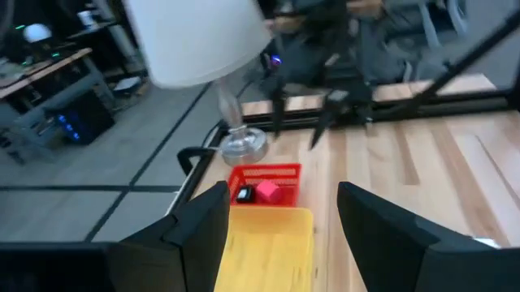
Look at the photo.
Query: What's the spacing between the jaw tips and the yellow bin at 266,264? Report lengths in inches.
Result: 15.2 inches
Query: How far is the small pink-red cube at 268,191 from where the fingertips are? Report lengths in inches.
Result: 17.0 inches
